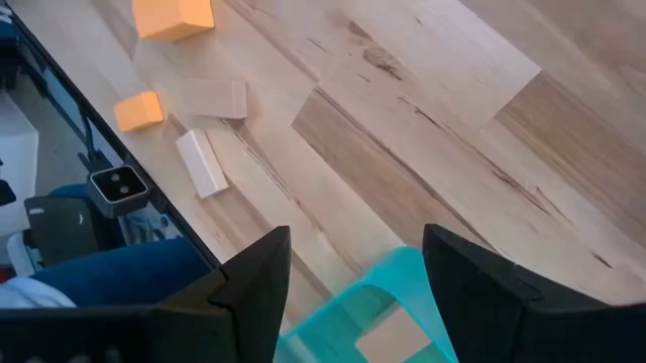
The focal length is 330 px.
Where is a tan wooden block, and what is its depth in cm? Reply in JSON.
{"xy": [196, 151], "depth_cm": 29.9}
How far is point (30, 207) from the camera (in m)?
1.30
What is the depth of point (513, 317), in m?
0.06
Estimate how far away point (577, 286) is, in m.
0.19
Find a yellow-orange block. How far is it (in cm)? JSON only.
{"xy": [137, 111], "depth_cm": 33.0}
